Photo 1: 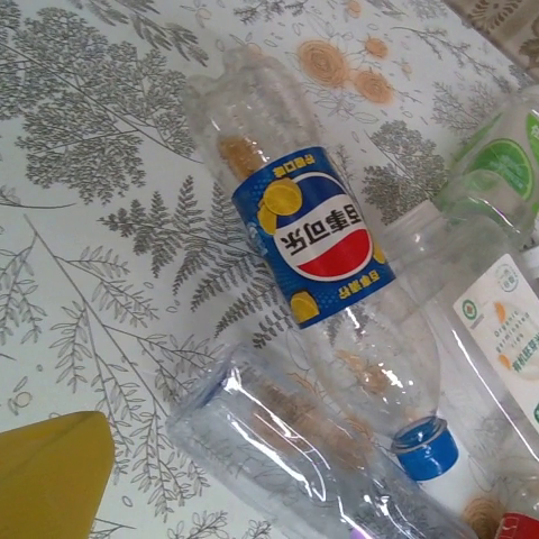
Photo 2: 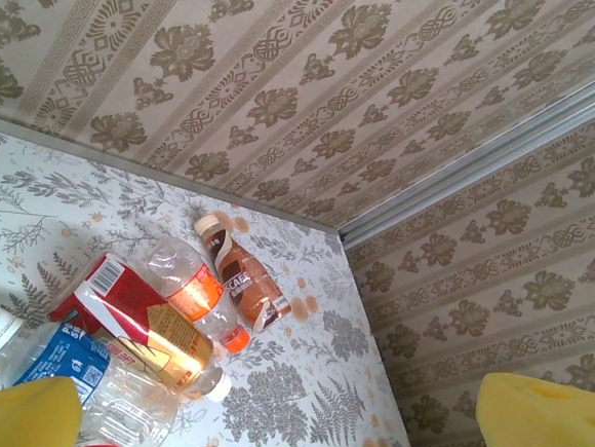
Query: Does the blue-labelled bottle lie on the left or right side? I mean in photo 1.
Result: Right.
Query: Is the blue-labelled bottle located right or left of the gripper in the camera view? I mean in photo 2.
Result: Left.
